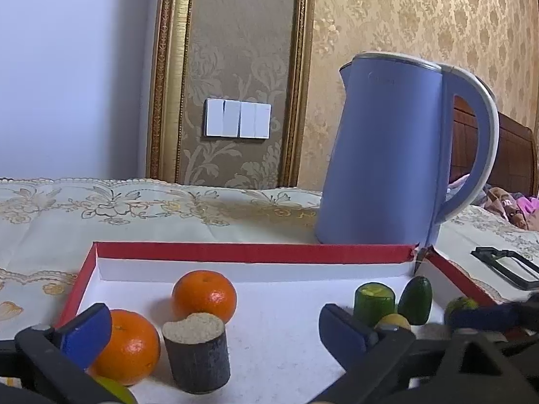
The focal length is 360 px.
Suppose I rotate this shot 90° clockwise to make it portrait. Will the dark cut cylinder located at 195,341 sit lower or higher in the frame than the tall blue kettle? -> higher
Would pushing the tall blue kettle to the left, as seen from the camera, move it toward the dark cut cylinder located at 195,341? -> yes
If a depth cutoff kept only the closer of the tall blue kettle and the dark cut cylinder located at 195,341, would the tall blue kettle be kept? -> no
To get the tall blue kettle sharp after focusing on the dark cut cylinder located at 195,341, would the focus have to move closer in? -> no
